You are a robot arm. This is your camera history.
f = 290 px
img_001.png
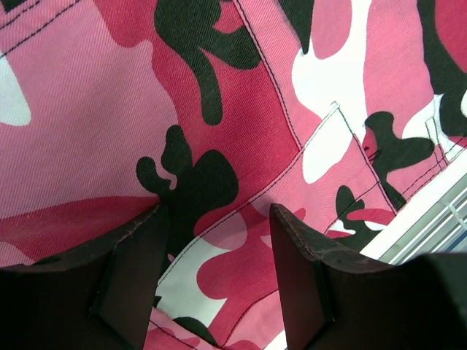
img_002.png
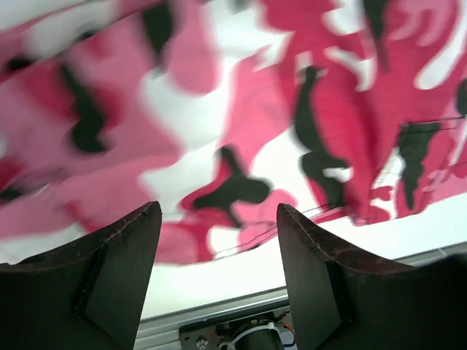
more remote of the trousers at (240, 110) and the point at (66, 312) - The trousers at (240, 110).
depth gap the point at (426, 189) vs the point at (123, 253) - 17.4 cm.
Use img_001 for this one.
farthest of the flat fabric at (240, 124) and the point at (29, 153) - The flat fabric at (240, 124).
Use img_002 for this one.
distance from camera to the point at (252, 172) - 22.7 cm.
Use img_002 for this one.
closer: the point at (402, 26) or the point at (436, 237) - The point at (402, 26).
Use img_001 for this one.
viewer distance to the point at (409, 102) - 17.0 cm.
